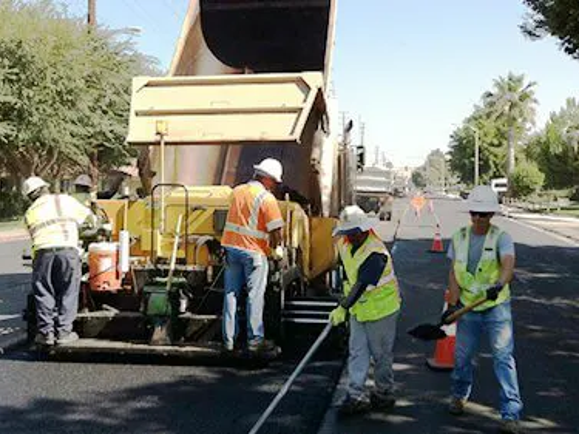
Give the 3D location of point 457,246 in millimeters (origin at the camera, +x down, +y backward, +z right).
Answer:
(196, -5595, 1125)

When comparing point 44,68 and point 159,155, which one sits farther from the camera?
point 44,68

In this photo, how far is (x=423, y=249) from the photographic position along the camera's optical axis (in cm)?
1978

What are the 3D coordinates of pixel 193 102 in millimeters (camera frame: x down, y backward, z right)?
(-1143, -8366, -958)

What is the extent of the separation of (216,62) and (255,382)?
17.4 ft

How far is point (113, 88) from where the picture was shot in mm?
34962

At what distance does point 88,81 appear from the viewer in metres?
33.5

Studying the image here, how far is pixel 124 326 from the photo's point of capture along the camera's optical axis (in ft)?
24.6

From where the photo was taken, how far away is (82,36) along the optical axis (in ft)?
109

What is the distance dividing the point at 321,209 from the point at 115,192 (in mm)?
2294

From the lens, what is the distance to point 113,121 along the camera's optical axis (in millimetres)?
35337

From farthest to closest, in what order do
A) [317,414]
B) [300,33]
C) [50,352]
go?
[300,33] > [50,352] > [317,414]

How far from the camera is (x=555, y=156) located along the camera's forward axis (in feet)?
186

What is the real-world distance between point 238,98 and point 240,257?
2.07 metres

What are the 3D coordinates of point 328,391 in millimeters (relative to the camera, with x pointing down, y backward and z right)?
(1356, -6504, 300)

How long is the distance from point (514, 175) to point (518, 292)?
2133 inches

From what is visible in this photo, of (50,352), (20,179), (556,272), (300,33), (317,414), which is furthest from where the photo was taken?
(20,179)

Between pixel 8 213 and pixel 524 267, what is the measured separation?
2824 centimetres

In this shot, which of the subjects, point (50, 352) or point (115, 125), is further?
point (115, 125)

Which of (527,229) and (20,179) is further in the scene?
(20,179)

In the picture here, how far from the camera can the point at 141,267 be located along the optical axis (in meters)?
7.54

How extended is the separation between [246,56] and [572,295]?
5766 millimetres

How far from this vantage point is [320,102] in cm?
862
